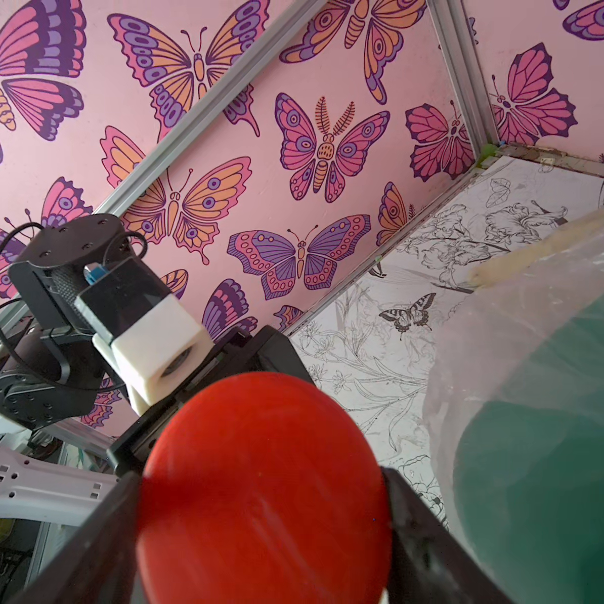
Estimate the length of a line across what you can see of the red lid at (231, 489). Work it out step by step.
True span ≈ 6.1 cm
Edge pixels: (141, 489), (385, 489)
Span in pixels = 385 − 141 = 244 px
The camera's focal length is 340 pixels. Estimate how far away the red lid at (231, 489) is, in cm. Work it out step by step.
Depth = focal length × true span ÷ span in pixels = 340 × 6.1 ÷ 244 = 8.5 cm
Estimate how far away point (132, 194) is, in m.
0.55
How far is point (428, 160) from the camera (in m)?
0.68
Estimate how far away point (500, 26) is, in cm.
50.4
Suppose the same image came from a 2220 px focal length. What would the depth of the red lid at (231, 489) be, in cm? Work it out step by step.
Depth = focal length × true span ÷ span in pixels = 2220 × 6.1 ÷ 244 = 55.5 cm
